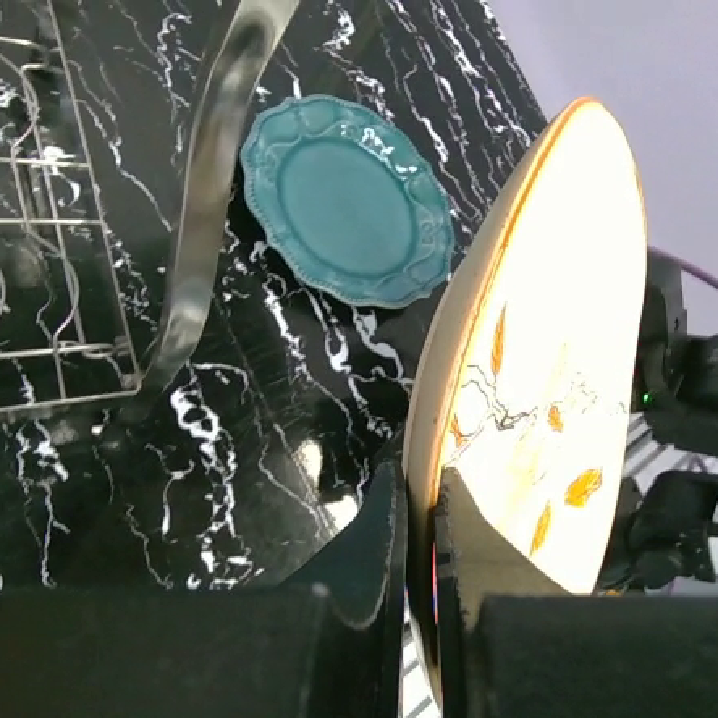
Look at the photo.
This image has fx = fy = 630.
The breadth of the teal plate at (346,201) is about 20 centimetres.
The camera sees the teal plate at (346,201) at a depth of 56 centimetres.
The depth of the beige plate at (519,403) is 21 centimetres.
